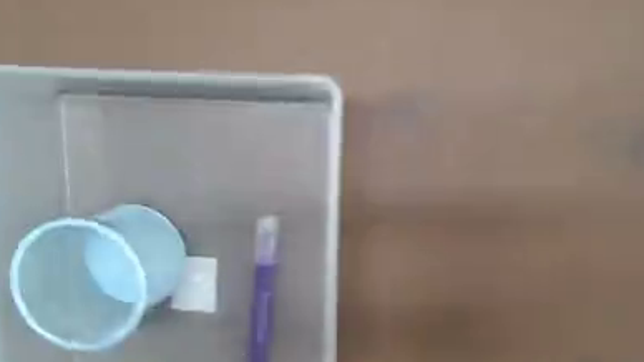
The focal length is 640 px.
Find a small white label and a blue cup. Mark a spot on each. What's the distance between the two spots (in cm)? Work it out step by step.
Small white label: pixel (196, 291), depth ≈ 52.2 cm
Blue cup: pixel (88, 278), depth ≈ 51.9 cm
Gap in the image plane ≈ 8.8 cm
Depth gap = 52.2 - 51.9 = 0.3 cm
Total distance = √(gap in the image plane² + depth gap²) = √(8.8² + 0.3²) = 8.8 cm
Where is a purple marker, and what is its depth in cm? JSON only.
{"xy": [266, 253], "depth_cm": 51.6}
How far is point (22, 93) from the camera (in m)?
0.450
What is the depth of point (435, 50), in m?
0.485
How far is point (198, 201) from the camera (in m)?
0.507
